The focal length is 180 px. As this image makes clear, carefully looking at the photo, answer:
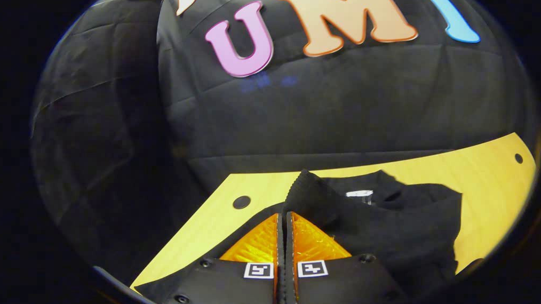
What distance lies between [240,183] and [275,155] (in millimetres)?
199

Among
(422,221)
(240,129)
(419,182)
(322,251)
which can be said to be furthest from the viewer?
(240,129)

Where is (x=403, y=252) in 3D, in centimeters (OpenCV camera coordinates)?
(18.4, 16.2, 15.1)

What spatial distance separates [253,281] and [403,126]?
53.8 centimetres

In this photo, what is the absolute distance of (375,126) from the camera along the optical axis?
0.443m

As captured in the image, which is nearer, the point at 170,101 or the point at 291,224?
the point at 291,224

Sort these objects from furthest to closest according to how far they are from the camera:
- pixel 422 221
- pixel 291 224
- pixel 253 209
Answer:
pixel 253 209
pixel 422 221
pixel 291 224

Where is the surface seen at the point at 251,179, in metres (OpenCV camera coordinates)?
(-0.061, 0.096, 0.540)

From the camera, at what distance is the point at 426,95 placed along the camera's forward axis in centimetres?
31.5

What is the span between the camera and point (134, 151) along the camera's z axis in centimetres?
73.4

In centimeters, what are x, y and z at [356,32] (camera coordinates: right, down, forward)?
(22.5, -36.7, 32.7)

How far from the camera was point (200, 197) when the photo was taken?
1014 mm

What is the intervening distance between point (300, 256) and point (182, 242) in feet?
1.278

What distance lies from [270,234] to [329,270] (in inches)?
2.11

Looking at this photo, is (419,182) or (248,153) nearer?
(419,182)

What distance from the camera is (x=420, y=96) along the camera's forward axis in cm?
32.7

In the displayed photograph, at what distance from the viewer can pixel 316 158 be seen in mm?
594

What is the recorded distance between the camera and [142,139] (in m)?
0.799

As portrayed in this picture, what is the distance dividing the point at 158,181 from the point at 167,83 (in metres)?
0.631

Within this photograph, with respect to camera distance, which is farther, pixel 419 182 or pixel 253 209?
pixel 253 209

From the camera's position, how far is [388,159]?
1.521 feet

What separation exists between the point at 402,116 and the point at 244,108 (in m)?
0.535

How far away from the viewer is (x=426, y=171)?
11.06 inches
